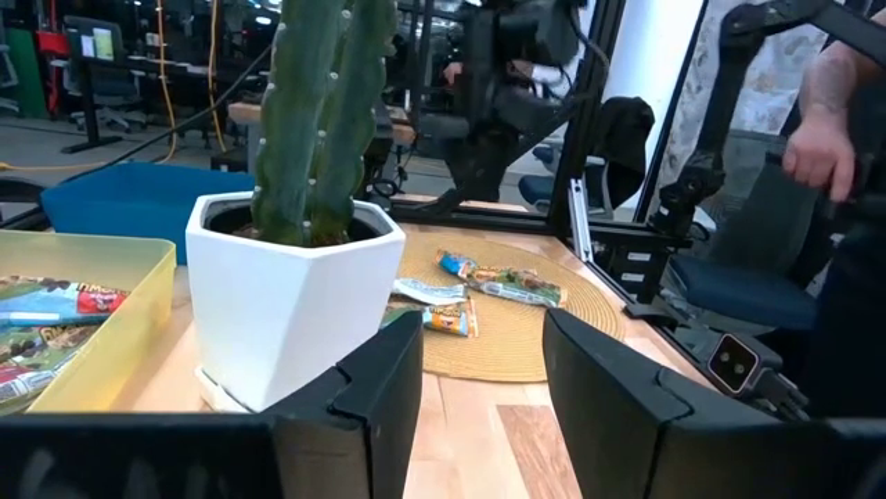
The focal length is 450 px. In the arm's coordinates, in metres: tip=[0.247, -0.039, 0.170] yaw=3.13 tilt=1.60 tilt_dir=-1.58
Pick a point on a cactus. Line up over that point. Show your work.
Cactus: at (312, 139)
Going straight down, the gripper lands: below the picture
Gap right in the picture: about -0.094 m
Gap up in the picture: about 0.177 m
Picture right, in the arm's axes = (cos(yaw), sin(yaw)) = (cos(3.13), sin(3.13)) = (-1.000, 0.012)
Picture up, in the arm's axes = (-sin(yaw), cos(yaw)) = (-0.012, -1.000)
Move = gap right * picture right + gap up * picture up = -0.094 * (-1.000, 0.012) + 0.177 * (-0.012, -1.000) = (0.092, -0.178) m
Goal = tip + move = (0.247, -0.039) + (0.092, -0.178) = (0.339, -0.217) m
Length of the move = sqrt(0.092^2 + (-0.178)^2) = 0.200 m
Lined up to begin with (within 0.02 m)? 0.200 >= 0.02, so no
